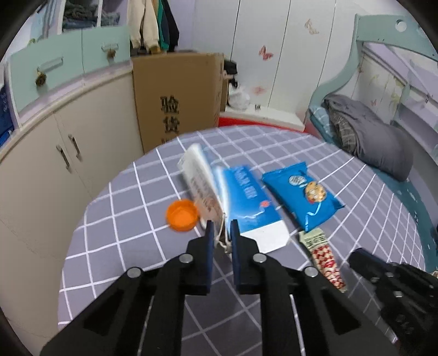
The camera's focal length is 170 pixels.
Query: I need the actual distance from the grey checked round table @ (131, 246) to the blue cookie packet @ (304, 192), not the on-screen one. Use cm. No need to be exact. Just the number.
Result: 18
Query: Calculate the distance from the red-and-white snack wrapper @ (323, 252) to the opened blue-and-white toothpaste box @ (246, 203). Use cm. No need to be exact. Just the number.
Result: 9
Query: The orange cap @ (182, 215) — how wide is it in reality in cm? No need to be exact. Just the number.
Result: 3
